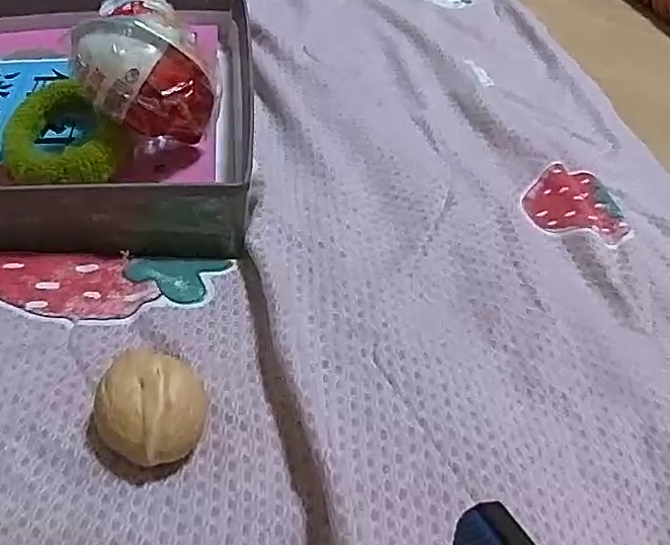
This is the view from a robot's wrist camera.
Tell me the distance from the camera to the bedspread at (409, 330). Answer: 22.5 cm
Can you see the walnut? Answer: yes
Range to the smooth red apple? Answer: not in this picture
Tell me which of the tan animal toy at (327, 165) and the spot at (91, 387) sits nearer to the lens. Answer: not in view
